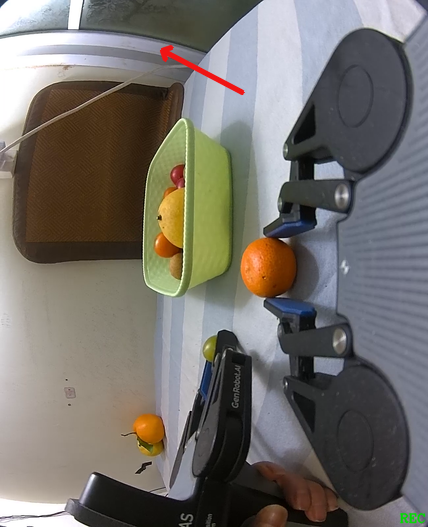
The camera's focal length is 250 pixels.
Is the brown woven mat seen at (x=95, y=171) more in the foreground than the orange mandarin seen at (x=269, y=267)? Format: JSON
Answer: {"answer": false}
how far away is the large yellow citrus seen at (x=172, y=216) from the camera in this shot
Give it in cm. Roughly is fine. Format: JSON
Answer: {"answer_cm": 23}
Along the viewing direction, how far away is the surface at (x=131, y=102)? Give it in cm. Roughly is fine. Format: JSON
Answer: {"answer_cm": 41}
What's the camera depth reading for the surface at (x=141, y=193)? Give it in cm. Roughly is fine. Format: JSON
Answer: {"answer_cm": 45}
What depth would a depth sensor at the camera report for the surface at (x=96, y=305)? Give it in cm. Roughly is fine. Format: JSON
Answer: {"answer_cm": 47}
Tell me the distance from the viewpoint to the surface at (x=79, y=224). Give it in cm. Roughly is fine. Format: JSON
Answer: {"answer_cm": 41}
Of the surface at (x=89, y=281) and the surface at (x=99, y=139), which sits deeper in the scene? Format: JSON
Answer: {"answer": "surface at (x=89, y=281)"}
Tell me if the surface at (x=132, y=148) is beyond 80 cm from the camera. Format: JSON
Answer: {"answer": false}
